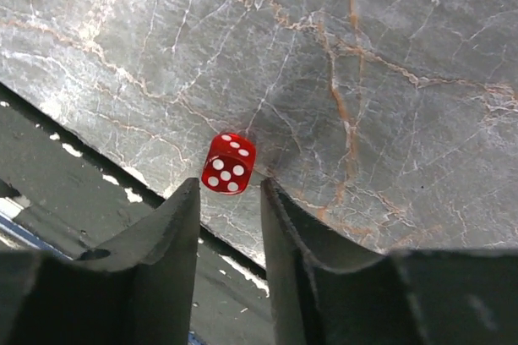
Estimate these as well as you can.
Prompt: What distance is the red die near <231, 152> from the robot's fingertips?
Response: 18 millimetres, roughly.

